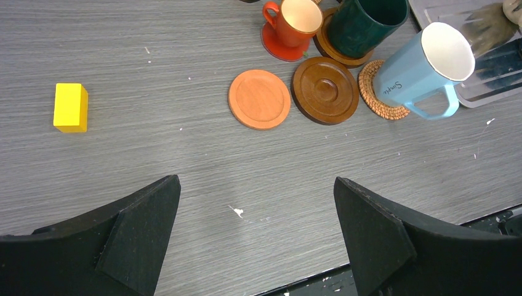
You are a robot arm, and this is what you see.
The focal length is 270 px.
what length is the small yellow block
5.5 cm
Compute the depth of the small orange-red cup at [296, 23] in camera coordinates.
35.6 cm
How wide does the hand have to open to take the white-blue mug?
9.0 cm
